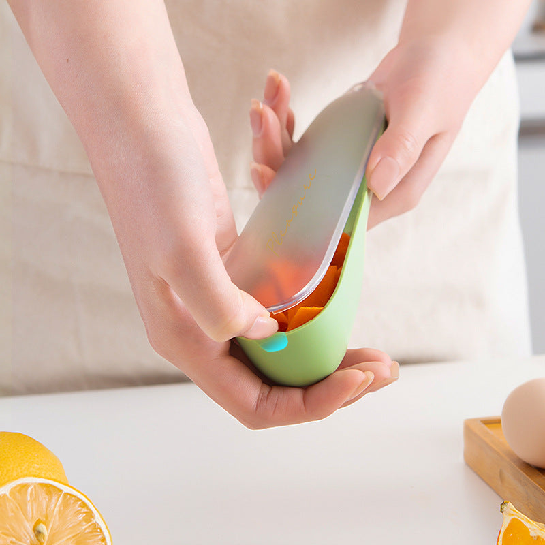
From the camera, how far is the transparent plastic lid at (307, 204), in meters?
0.517 meters from the camera.
